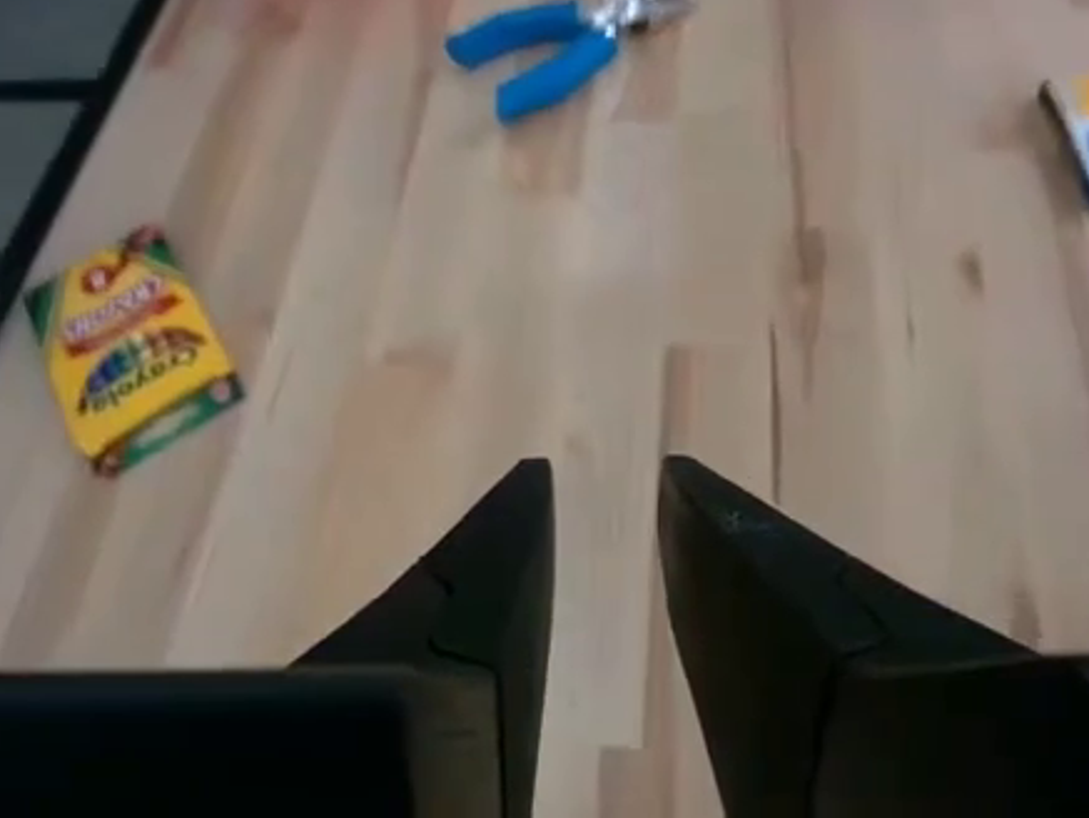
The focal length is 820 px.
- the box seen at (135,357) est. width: 7.2 cm
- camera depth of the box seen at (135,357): 36.3 cm
